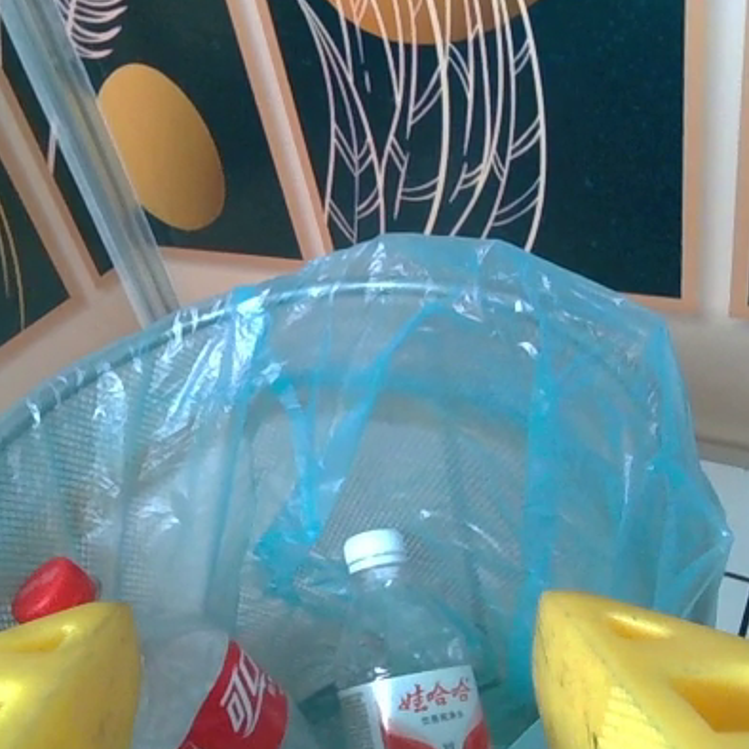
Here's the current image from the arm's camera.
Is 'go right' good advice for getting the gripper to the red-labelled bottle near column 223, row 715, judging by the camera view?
no

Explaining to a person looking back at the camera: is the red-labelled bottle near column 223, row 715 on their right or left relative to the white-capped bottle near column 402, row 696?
right

